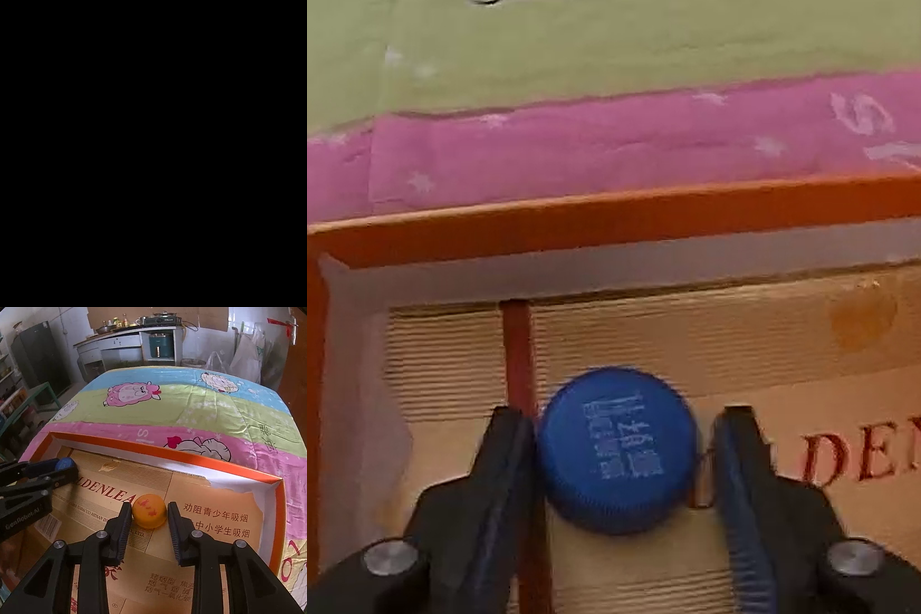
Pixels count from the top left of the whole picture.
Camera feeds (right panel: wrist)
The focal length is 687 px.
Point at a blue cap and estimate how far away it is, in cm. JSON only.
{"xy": [620, 466], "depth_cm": 11.3}
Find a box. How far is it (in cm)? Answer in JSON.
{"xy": [748, 203], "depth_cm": 12.5}
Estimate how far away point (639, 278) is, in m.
0.140
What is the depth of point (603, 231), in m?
0.126
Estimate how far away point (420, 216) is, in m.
0.117
